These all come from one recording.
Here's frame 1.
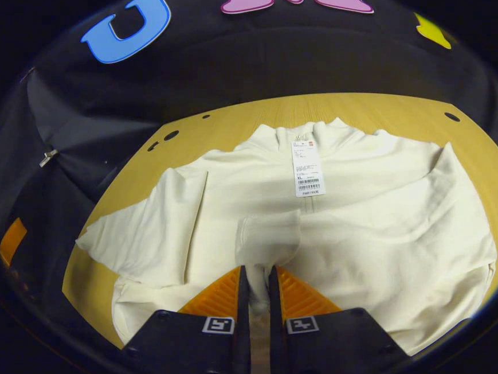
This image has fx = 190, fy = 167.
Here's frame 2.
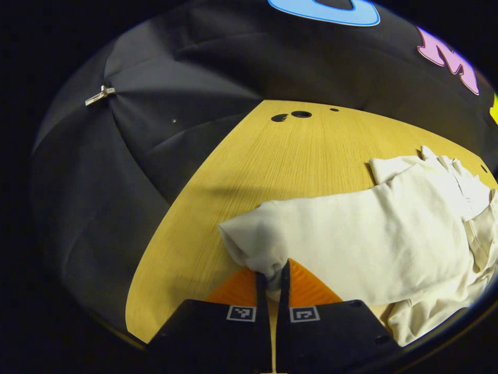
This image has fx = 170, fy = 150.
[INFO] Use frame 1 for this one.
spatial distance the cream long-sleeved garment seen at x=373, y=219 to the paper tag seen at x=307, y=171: 0.116 meters
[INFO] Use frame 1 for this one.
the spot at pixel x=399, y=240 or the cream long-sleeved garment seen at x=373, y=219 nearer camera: The spot at pixel x=399, y=240
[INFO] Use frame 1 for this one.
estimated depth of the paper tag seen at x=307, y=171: 0.239 meters
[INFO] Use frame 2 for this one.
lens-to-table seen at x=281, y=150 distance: 0.248 meters
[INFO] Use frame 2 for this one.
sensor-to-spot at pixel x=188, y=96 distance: 0.422 meters
